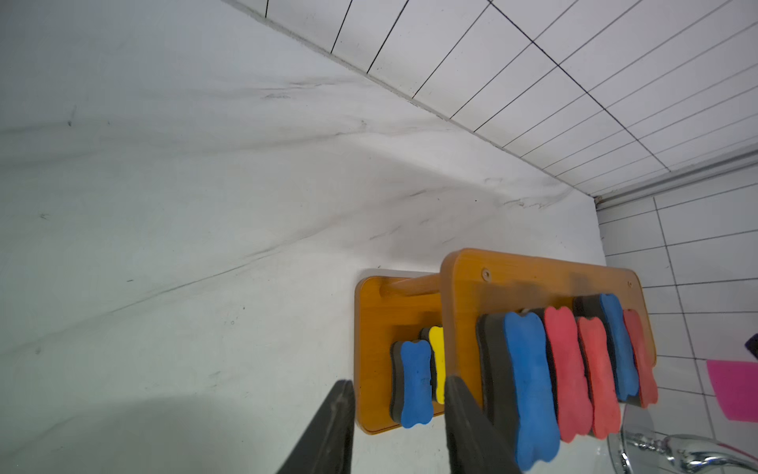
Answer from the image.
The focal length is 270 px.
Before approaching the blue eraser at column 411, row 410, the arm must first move 1.8 centimetres right and 15.6 centimetres down.
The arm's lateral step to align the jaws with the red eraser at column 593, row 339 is 14.0 centimetres right.
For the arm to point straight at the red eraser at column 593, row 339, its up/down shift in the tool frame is 5.5 centimetres down.
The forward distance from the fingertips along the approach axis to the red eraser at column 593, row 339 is 7.3 centimetres.
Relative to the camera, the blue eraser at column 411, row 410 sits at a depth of 24.6 centimetres.
